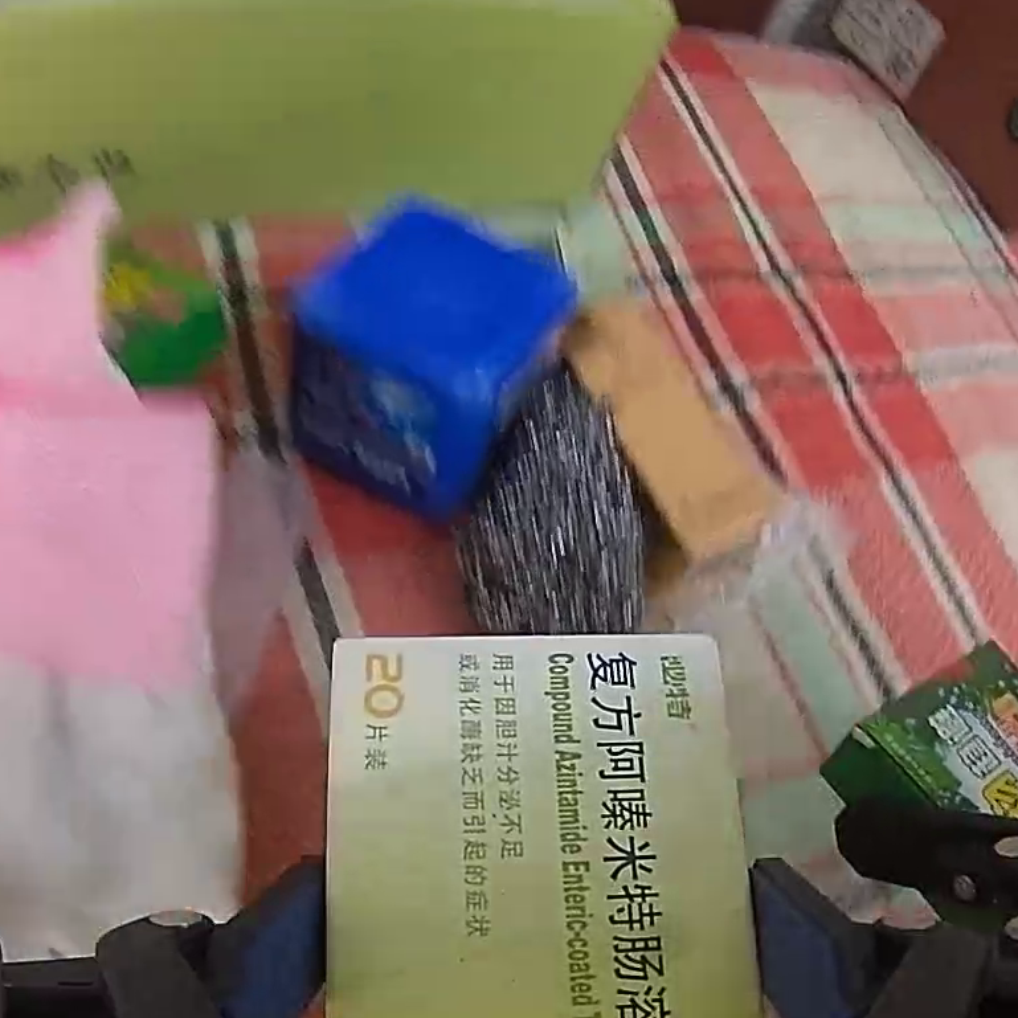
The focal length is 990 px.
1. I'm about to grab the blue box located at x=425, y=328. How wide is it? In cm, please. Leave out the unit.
5.6
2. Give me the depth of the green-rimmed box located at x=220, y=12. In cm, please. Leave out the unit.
19.7
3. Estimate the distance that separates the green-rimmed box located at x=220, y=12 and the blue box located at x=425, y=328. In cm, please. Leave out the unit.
10.1
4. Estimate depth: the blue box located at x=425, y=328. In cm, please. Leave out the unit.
20.8
